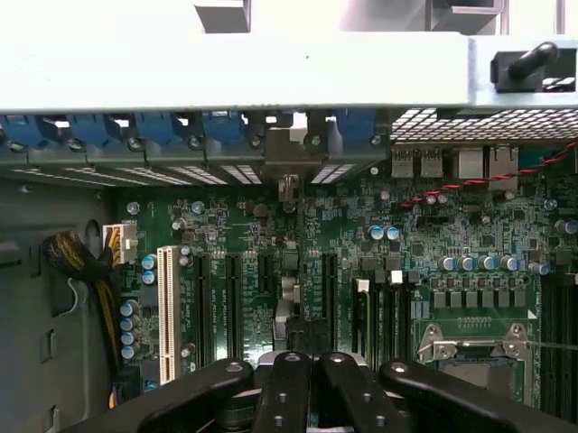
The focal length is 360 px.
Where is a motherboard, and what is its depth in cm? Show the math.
Location: (434, 281)
Edges: (120, 274), (544, 289)
Span in pixels = sqrt((544 - 120)**2 + (289 - 274)**2) = 424 px
Actual span ~ 27.9 cm
Distance = focal length * actual span / span in pixels = 360 * 27.9 / 424 = 23.7 cm
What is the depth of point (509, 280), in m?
0.231
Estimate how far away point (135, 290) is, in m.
0.230
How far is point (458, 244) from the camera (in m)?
0.232
